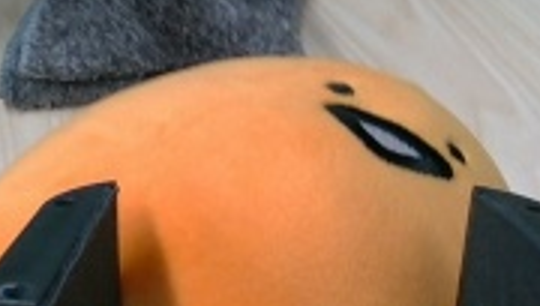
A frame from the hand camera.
From the lens, point column 220, row 40 is about 11.1 inches away.
From the lens, point column 427, row 280 is about 4.3 inches away.
From the lens, point column 361, row 166 is about 4.7 inches away.
From the lens, point column 481, row 22 is about 12.1 inches away.
From the lens, point column 151, row 139 is about 5.1 inches away.
From the lens, point column 526, row 301 is about 3.3 inches away.
From the look of it, point column 325, row 79 is 6.0 inches from the camera.
